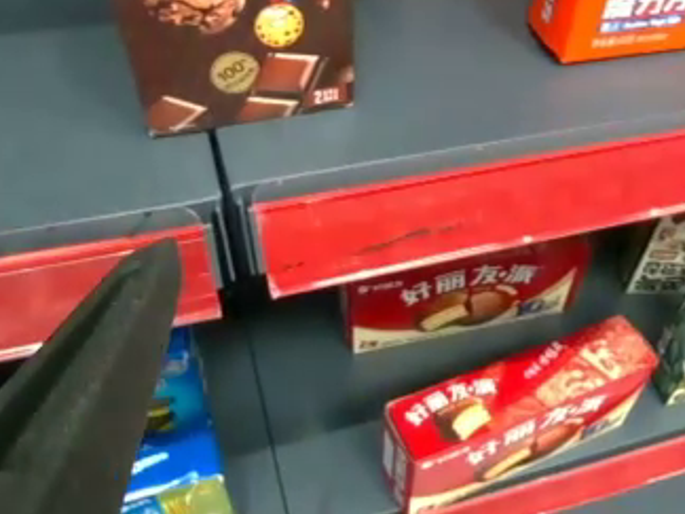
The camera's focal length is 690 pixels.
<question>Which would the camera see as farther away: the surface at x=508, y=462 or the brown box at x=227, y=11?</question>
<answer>The surface at x=508, y=462.</answer>
